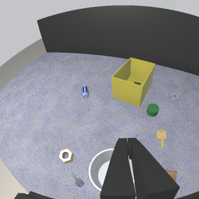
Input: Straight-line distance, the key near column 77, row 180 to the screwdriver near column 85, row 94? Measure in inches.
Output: 10.6 in
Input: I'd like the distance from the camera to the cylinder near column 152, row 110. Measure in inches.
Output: 12.6 in
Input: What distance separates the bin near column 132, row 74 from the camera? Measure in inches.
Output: 18.2 in
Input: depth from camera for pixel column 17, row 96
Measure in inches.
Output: 20.2 in
